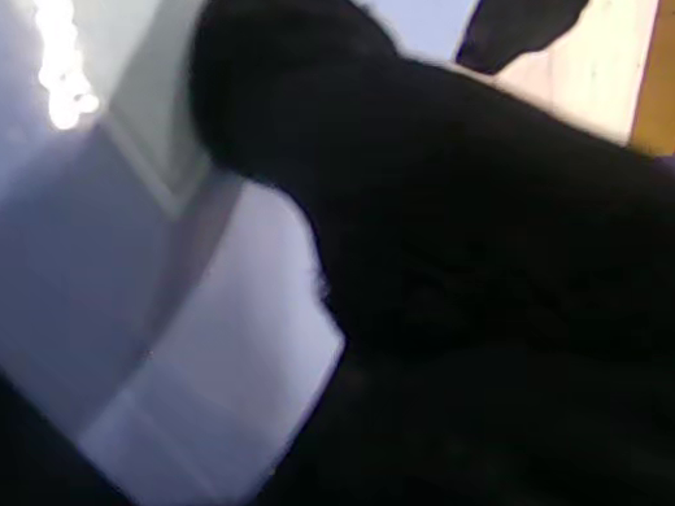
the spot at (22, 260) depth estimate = 79 millimetres.
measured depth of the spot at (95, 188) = 87 millimetres.
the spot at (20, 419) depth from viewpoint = 81 millimetres.
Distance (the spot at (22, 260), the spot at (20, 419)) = 20 millimetres.
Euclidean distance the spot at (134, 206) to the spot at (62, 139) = 14 millimetres.
